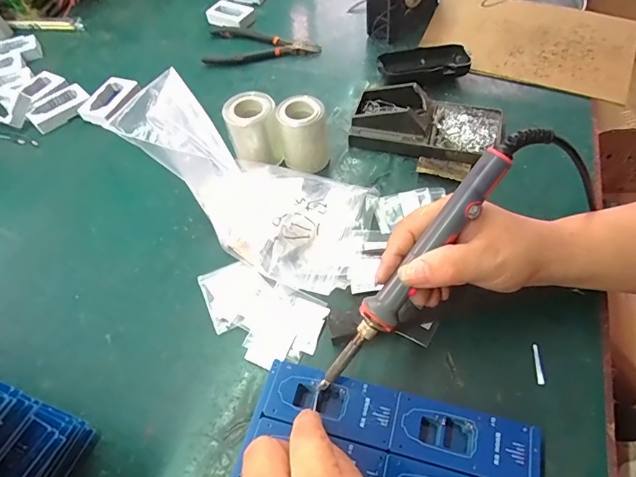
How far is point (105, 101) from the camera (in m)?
0.51
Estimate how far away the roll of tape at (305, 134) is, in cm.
43.6
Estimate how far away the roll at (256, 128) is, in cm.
43.9
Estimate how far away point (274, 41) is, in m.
0.58
